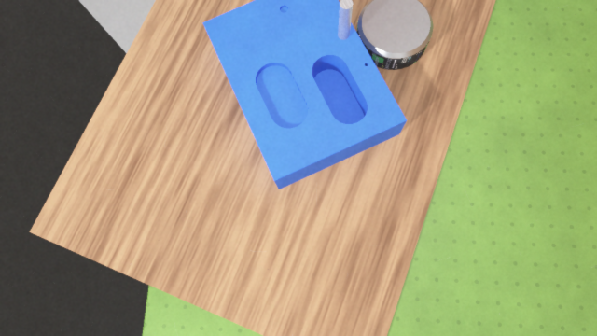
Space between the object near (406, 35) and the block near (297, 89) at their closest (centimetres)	0.5
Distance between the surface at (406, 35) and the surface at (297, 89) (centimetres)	13.8
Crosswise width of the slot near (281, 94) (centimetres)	4.0
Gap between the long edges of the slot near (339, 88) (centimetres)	3.9
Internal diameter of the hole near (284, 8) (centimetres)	1.0
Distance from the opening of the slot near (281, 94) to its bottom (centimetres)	0.7
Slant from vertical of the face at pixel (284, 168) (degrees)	90
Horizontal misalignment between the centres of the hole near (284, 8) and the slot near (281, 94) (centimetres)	10.6
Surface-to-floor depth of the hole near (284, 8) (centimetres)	0.3
